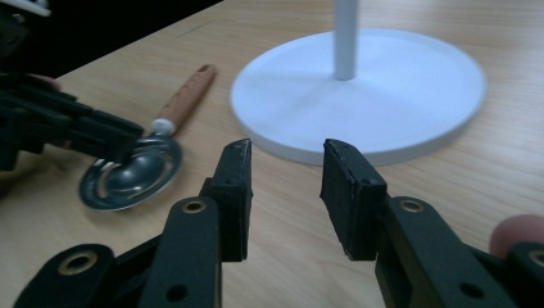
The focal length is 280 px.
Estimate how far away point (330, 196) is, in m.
0.10
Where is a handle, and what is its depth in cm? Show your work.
Pixel: (176, 111)
Opposite edges: (175, 92), (194, 106)
Size in pixels = sqrt((194 - 175)**2 + (106 - 92)**2) = 24 px
Physical size ~ 2.2 cm
Distance = focal length * physical size / size in pixels = 280 * 2.2 / 24 = 25.7 cm
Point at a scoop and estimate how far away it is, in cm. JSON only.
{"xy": [118, 185], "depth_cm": 18.9}
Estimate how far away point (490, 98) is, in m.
0.21
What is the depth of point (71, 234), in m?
0.18
